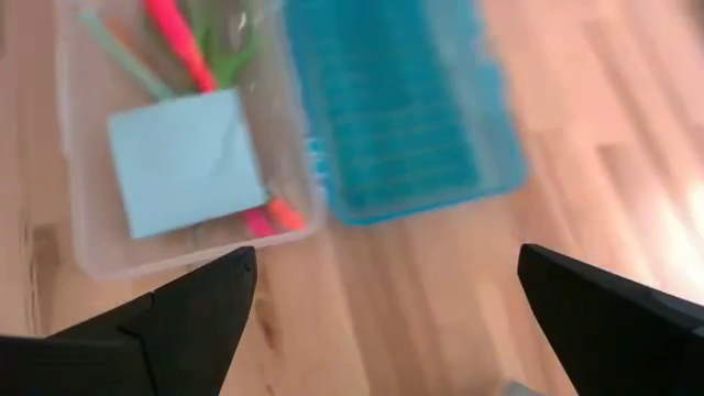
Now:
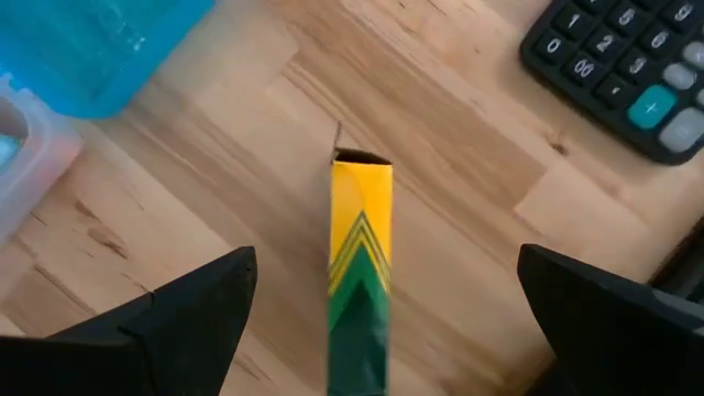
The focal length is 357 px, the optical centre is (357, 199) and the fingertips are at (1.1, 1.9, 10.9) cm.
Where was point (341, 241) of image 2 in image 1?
out of view
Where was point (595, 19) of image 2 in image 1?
out of view
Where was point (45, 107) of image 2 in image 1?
[324, 194]
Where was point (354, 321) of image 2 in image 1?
out of view
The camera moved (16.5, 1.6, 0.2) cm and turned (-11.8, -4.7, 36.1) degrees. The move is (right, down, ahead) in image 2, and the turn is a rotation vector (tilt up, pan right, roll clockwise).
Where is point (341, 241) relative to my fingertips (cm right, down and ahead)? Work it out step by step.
In image 1: out of view, so can't triangulate
Estimated depth: about 15.1 cm
Right of the camera = (x - centre x) * depth / focal length = (341 - 357) * 15.1 / 357 = -0.7 cm
Down from the camera = (y - centre y) * depth / focal length = (241 - 199) * 15.1 / 357 = 1.8 cm
From the fingertips = (right, down, depth) - fingertips = (-0.7, 1.8, 15.1) - (1.1, 1.9, 10.9) = (-1.8, -0.1, 4.2) cm
If I closed now, would that point be between the fingertips? no
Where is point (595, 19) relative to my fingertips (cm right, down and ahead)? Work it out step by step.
In image 1: out of view, so can't triangulate
Estimated depth: about 21.7 cm
Right of the camera: about 14.7 cm
Down from the camera: about -11.1 cm
From the fingertips = (right, down, depth) - fingertips = (14.7, -11.1, 21.7) - (1.1, 1.9, 10.9) = (13.6, -13.0, 10.8) cm
If I closed now, would that point be between the fingertips? no
